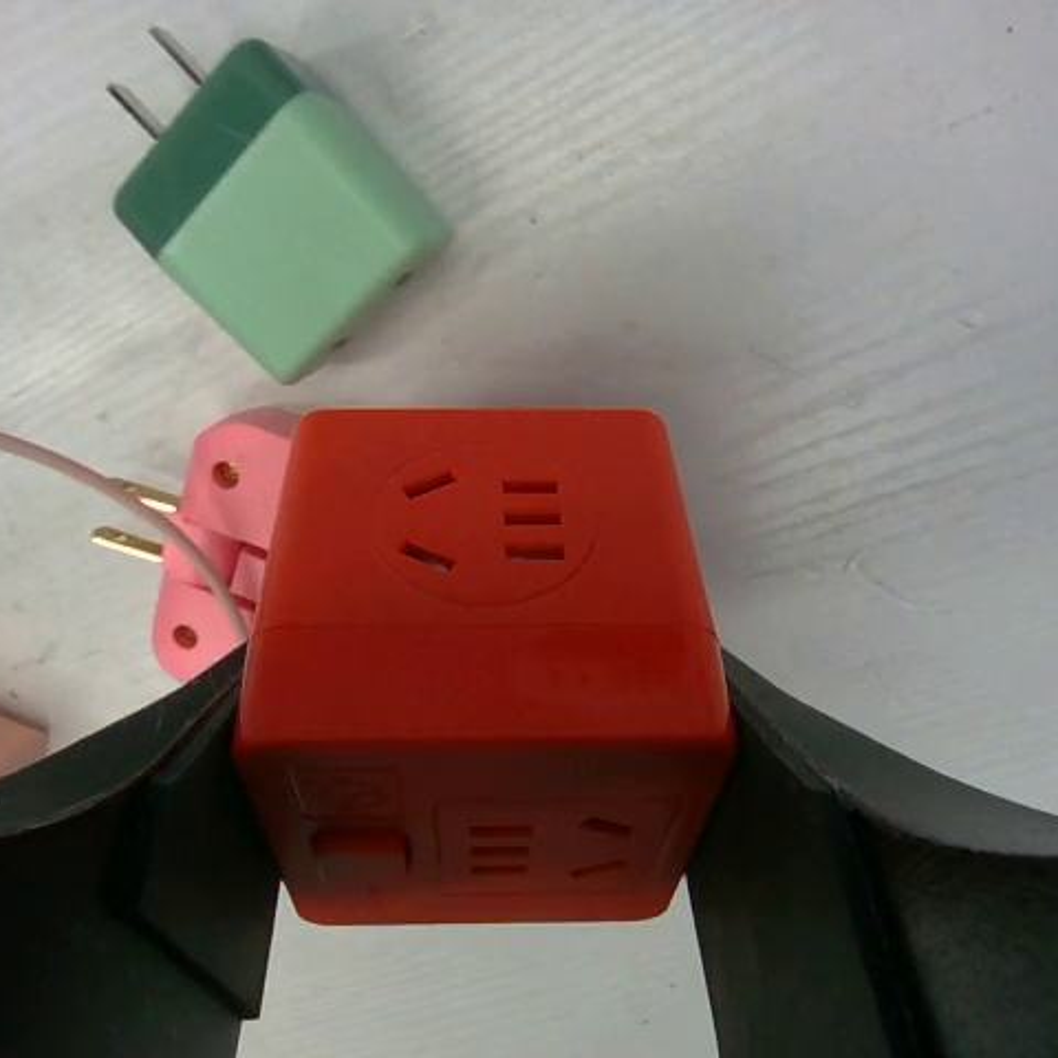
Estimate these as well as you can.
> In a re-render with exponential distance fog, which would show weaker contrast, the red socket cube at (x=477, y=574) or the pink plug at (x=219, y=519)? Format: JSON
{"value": "the pink plug"}
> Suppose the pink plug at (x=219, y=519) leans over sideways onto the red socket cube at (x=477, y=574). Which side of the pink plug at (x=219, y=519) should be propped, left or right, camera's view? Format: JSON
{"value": "right"}
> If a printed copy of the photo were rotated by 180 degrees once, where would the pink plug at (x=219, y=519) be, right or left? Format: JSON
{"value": "right"}
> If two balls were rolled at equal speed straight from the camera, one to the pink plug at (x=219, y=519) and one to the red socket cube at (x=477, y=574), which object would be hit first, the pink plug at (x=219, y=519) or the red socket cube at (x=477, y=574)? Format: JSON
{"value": "the red socket cube"}
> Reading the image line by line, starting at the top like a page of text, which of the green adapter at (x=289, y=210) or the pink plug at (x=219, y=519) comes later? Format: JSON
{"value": "the pink plug"}
